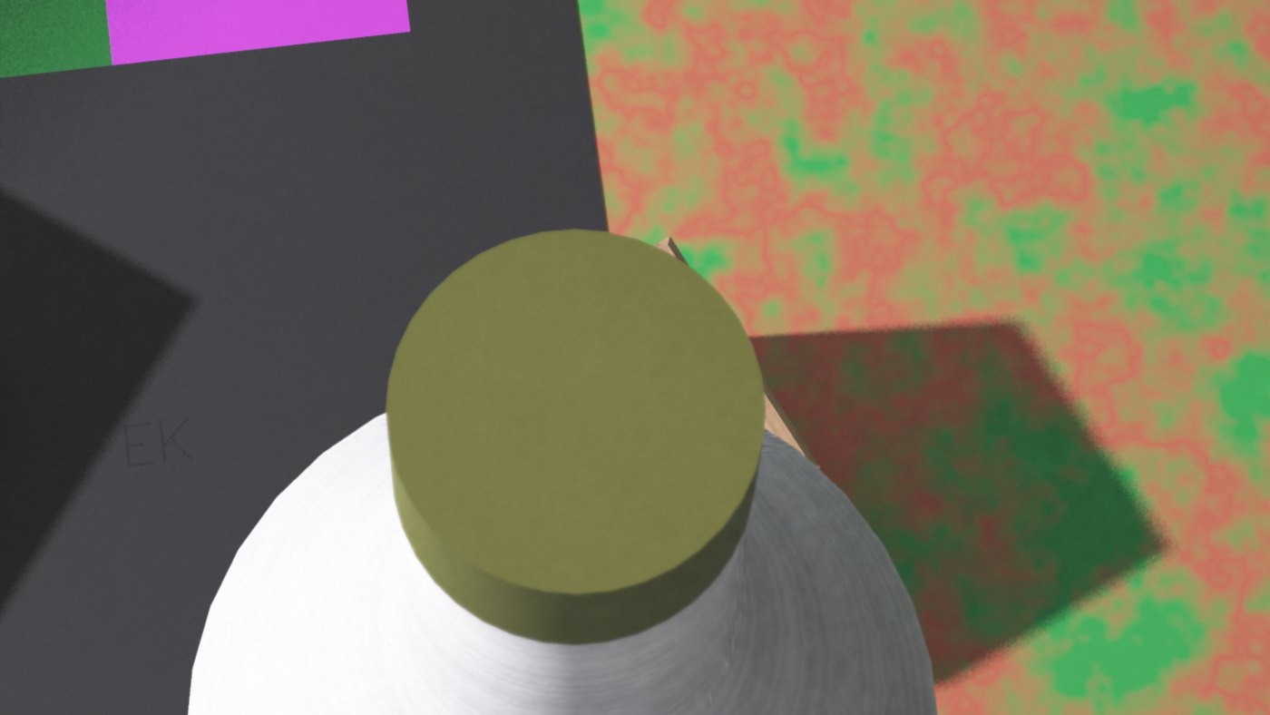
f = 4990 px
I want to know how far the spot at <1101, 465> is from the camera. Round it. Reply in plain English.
From the lens, the spot at <1101, 465> is about 71 centimetres away.
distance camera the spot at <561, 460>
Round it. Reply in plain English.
The estimated depth of the spot at <561, 460> from the camera is 39 centimetres.
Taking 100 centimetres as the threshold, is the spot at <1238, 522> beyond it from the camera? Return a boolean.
false
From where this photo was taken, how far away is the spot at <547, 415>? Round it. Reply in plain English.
Relative to the camera, the spot at <547, 415> sits at a depth of 39 centimetres.
